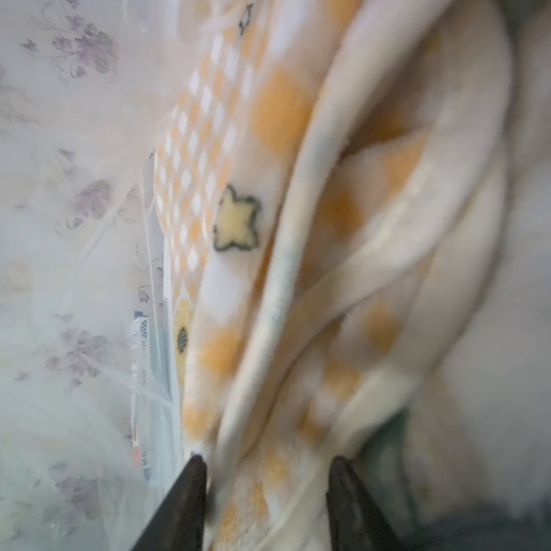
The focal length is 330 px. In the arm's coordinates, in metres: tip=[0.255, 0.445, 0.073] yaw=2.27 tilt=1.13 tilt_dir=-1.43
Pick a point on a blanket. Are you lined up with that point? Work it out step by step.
Blanket: pixel (295, 252)
Spot straight below the gripper: (305, 461)
Offset right in the image ~ 0.013 m (measured in the arm's xy plane; from this camera angle, the point appears left of the landing spot)
Offset up in the image ~ 0.059 m
Image right, in the arm's axes = (cos(yaw), sin(yaw)) = (cos(2.27), sin(2.27)) = (-0.644, 0.765)
Image up, in the arm's axes = (-sin(yaw), cos(yaw)) = (-0.765, -0.644)
Move = offset right * image right + offset up * image up = 0.013 * (-0.644, 0.765) + 0.059 * (-0.765, -0.644) = (-0.054, -0.028) m
New position = tip + move = (0.255, 0.445) + (-0.054, -0.028) = (0.201, 0.417) m
Distance to move = sqrt((-0.054)**2 + (-0.028)**2) = 0.061 m
Lined up (within 0.02 m)? 0.061 >= 0.02, so no
